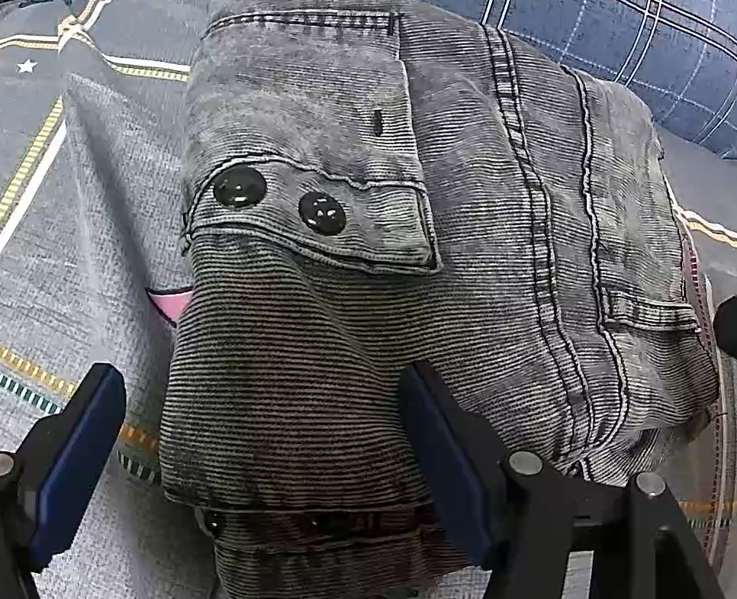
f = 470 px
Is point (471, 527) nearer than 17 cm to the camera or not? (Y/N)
Y
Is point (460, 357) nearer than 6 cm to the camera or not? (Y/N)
N
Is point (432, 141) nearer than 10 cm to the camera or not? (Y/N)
N
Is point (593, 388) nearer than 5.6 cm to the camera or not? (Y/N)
N
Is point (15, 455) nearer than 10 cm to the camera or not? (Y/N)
Y
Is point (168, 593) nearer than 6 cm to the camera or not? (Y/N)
N
